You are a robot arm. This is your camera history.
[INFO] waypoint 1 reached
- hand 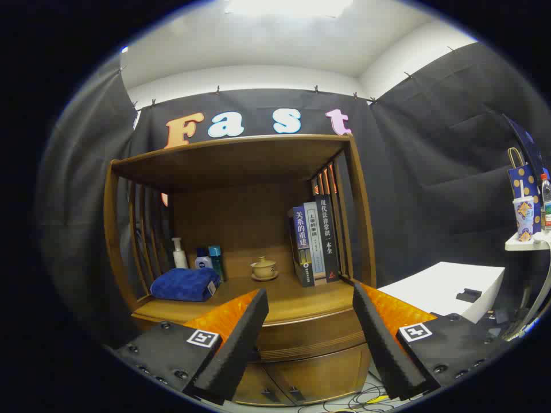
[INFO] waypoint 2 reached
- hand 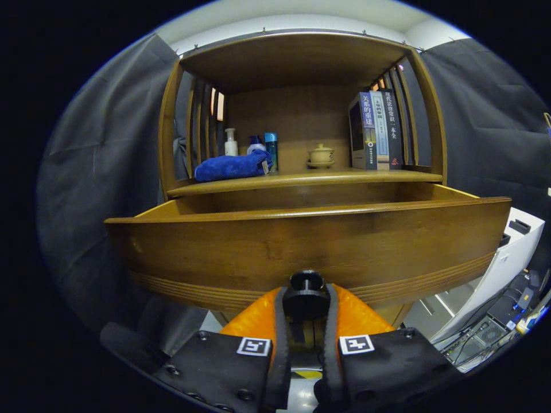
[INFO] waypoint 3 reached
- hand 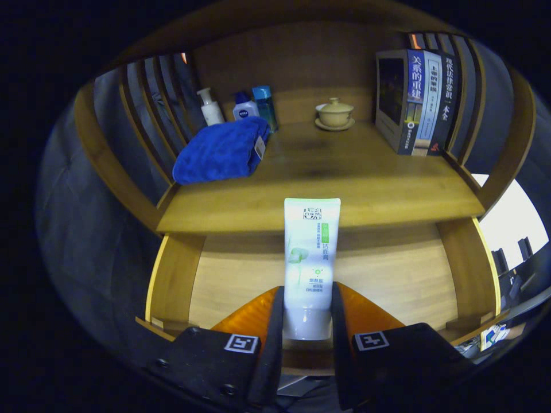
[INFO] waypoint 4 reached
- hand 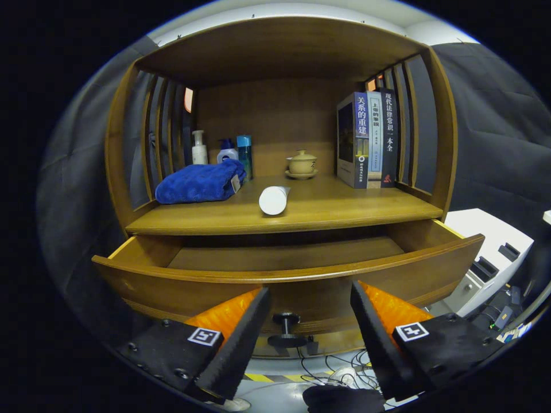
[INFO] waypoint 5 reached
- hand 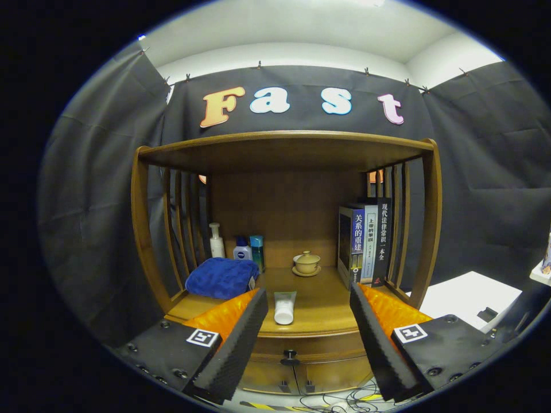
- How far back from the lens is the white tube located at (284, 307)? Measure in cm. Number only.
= 33.8
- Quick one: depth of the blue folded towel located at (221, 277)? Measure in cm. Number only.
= 45.7
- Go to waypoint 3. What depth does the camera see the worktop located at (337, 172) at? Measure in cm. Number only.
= 28.5
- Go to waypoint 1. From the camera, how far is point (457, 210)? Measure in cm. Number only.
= 71.1
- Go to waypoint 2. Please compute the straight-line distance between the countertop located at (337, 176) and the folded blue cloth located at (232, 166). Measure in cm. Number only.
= 24.5
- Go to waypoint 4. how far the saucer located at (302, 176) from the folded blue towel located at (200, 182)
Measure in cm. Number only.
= 26.6
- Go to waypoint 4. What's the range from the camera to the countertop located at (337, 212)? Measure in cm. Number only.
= 26.1
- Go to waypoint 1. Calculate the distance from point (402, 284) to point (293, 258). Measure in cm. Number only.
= 46.4
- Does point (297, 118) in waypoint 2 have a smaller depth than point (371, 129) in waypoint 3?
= no
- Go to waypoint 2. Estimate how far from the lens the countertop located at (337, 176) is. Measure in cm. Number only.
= 30.8
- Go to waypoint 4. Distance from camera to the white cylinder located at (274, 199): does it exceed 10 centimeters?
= yes
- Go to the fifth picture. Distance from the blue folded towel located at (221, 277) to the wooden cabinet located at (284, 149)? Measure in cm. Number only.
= 39.5
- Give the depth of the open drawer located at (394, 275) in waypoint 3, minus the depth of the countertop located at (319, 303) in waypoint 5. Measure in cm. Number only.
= -12.8
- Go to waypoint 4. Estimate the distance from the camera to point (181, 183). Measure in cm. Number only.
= 36.0
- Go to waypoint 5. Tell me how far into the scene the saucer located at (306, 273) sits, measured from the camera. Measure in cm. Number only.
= 55.0
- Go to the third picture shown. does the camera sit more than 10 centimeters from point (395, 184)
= yes
